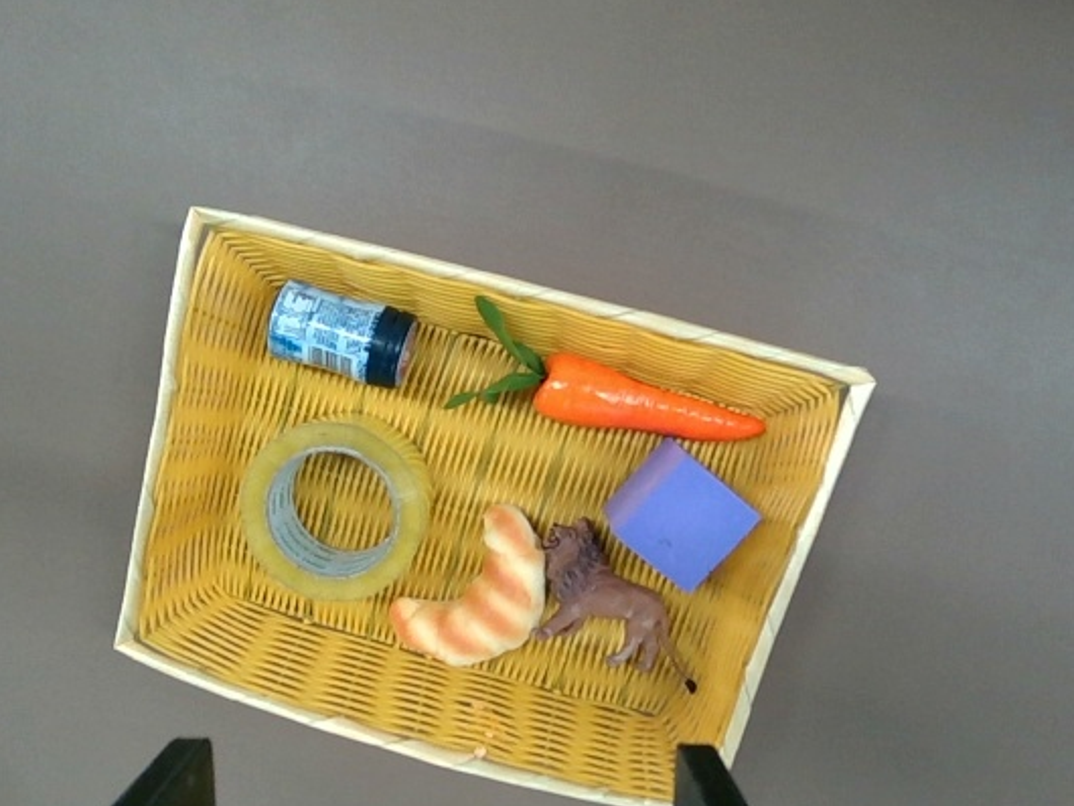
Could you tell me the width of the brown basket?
0.380m
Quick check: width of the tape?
0.112m
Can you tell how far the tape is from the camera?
0.488m
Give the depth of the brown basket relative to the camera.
0.515m
